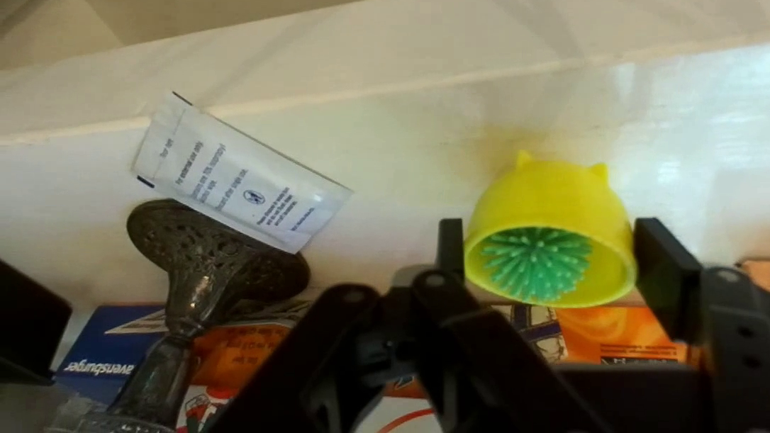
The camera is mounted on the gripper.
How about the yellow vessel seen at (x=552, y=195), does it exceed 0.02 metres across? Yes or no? Yes.
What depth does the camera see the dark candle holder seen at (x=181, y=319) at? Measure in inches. 9.4
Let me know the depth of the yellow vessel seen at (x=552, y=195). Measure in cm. 14.9
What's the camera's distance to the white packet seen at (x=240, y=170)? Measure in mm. 209
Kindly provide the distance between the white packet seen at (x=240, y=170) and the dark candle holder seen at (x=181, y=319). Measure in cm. 8.4
